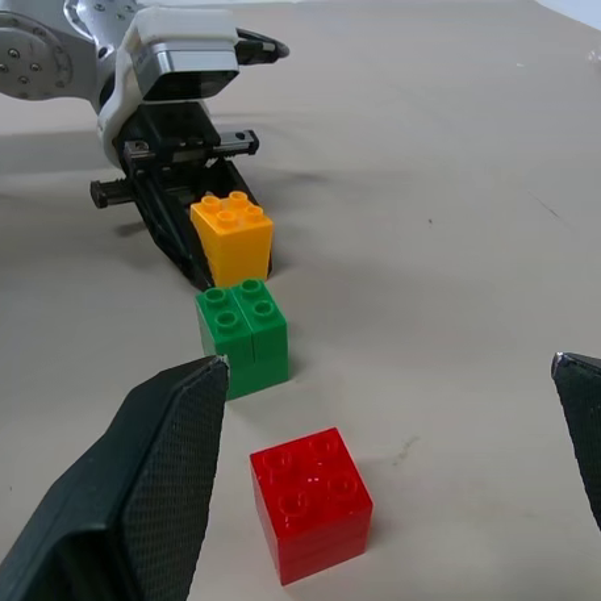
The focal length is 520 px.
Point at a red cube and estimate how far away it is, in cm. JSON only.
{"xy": [312, 496], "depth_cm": 15.0}
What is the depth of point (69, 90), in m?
0.30
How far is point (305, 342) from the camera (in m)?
0.24
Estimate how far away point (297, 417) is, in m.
0.21
